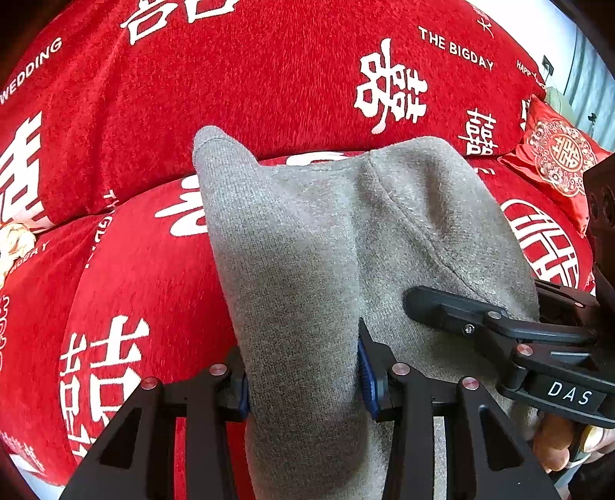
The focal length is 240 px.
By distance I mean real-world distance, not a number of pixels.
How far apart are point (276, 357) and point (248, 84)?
393 mm

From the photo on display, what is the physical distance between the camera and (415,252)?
0.13 metres

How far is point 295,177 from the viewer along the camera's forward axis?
0.532 ft

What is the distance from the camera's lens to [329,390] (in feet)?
0.26

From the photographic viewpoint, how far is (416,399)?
6.1 centimetres

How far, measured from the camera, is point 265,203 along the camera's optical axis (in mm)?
110

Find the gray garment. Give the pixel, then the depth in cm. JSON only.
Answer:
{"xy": [346, 231], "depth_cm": 13.3}

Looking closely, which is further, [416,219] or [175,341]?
[175,341]

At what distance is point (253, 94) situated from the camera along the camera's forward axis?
1.001ft

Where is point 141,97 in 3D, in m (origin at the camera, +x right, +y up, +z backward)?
(-0.275, 0.270, -0.242)

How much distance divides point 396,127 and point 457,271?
423 millimetres

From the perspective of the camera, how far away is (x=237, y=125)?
0.34 m

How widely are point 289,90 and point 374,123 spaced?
0.602 ft

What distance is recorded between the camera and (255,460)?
0.07 m

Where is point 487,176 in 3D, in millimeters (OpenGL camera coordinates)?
(463, 225, -464)

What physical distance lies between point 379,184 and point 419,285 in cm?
7.6

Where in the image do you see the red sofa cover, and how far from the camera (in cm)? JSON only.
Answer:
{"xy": [250, 89], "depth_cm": 29.8}

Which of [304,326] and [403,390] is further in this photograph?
[304,326]

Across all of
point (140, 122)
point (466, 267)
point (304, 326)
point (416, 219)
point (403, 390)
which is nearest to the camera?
point (403, 390)
